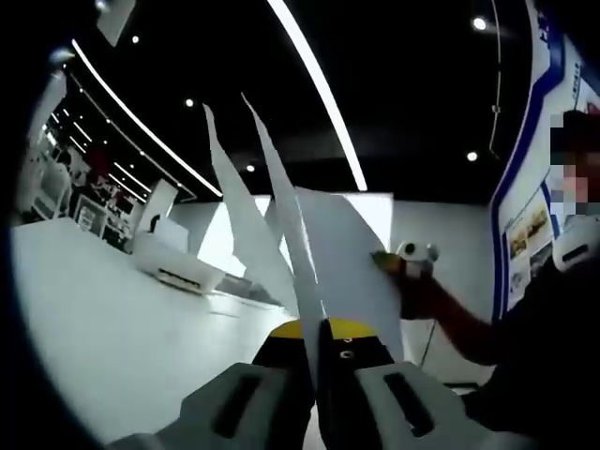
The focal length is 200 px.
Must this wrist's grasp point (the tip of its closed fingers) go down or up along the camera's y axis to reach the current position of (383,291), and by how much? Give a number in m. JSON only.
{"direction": "down", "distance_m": 0.047}

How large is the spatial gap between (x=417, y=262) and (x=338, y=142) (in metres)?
2.465

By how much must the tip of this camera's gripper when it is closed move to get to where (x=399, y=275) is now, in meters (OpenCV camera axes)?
(0.136, 0.026, 0.163)

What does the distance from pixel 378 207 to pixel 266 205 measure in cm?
217.9

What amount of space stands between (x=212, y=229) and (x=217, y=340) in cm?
465.5

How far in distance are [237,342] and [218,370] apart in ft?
0.520

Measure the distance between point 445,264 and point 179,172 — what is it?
19.186ft

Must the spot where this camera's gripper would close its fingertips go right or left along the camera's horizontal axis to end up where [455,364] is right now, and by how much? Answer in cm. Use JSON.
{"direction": "right", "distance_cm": 143.2}

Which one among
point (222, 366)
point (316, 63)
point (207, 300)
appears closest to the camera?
point (222, 366)

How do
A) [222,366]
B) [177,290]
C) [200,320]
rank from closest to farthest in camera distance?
[222,366], [200,320], [177,290]

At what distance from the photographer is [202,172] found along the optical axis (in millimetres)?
3797

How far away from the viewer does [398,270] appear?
271mm

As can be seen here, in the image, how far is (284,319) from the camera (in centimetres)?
96.5

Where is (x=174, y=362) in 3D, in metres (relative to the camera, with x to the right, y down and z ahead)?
(-0.160, 0.154, 0.141)

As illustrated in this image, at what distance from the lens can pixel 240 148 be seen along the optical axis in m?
2.951

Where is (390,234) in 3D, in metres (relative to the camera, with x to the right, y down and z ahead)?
(1.014, 0.112, 2.563)

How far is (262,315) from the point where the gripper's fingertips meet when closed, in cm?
83.0

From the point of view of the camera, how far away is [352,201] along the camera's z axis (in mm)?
3122

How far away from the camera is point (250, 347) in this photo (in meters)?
0.325

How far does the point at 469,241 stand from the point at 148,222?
21.819 ft

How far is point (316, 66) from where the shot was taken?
1262mm

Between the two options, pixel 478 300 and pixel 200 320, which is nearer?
pixel 200 320

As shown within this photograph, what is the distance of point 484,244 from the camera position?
1.876m

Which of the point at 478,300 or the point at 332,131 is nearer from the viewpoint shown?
the point at 478,300

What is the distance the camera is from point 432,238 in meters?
2.268

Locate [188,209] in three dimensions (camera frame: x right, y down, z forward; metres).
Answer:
(-3.908, -0.526, 5.186)

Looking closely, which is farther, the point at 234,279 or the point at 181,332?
the point at 234,279
